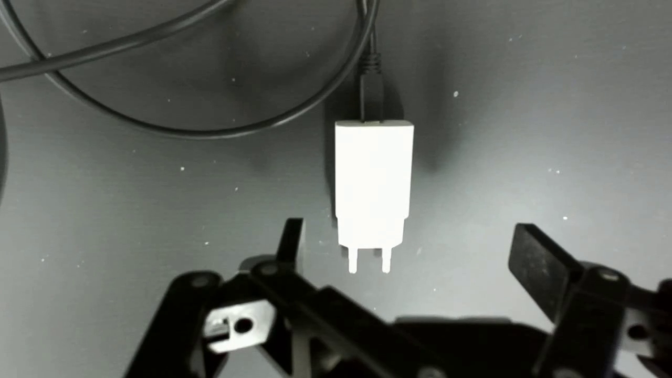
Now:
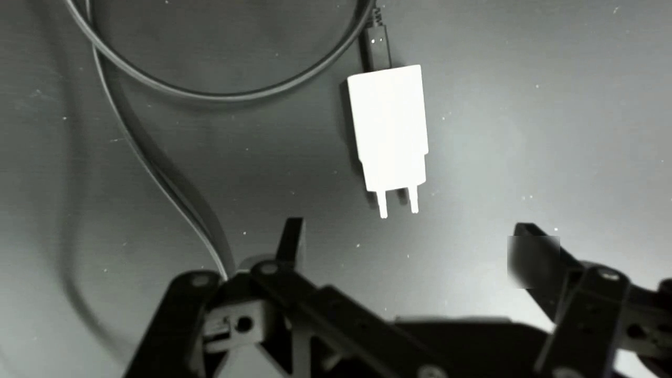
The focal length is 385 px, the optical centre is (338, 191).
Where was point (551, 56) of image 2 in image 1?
[656, 20]
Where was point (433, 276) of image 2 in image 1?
[419, 217]
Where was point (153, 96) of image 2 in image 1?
out of view
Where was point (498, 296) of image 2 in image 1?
[475, 265]
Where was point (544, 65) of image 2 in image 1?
[643, 27]
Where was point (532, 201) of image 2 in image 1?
[556, 177]
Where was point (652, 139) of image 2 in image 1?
out of view
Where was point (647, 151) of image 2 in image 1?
out of view
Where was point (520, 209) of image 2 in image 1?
[540, 180]
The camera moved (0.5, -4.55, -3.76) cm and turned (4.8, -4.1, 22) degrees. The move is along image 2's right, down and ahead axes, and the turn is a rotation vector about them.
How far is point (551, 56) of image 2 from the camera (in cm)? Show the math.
In image 1: (656, 20)
Lens distortion: small
Corrected for the turn = (656, 20) rotated by (-4.8, 4.1, -22) degrees = (604, -63)
Shift in y = -63 - 56 = -119 px
Pixels from centre = -63 - 191 = -254 px
Depth = (focal length · move down - pixels from centre · move ahead) / shift = (385 · (-4.55) - (-254) · (-3.76)) / (-119) = (-1751.75 - 955.04) / (-119) = -2706.79 / (-119) = 22.7 cm
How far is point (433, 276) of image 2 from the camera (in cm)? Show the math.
In image 1: (419, 217)
Lens distortion: small
Corrected for the turn = (419, 217) rotated by (-4.8, 4.1, -22) degrees = (458, 211)
Shift in y = 211 - 276 = -65 px
Pixels from centre = 211 - 191 = 20 px
Depth = (focal length · move down - pixels from centre · move ahead) / shift = (385 · (-4.55) - 20 · (-3.76)) / (-65) = (-1751.75 - (-75.2)) / (-65) = -1676.55 / (-65) = 25.8 cm
